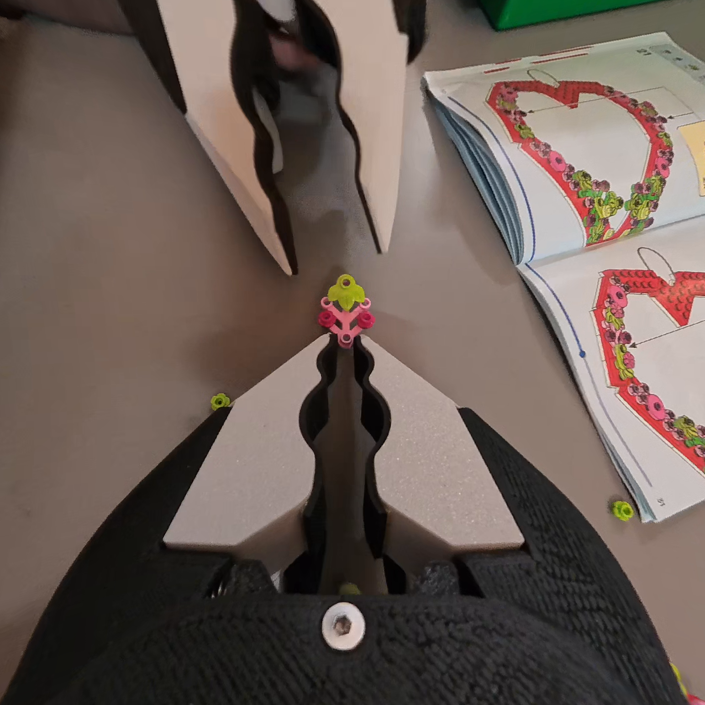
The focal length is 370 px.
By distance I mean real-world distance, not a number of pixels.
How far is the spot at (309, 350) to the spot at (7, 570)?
They're about 135 millimeters apart.

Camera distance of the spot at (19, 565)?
Around 126 millimeters.

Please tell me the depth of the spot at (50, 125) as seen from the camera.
Roughly 187 millimeters.

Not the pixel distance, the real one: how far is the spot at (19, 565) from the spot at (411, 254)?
Somewhere around 202 millimeters.

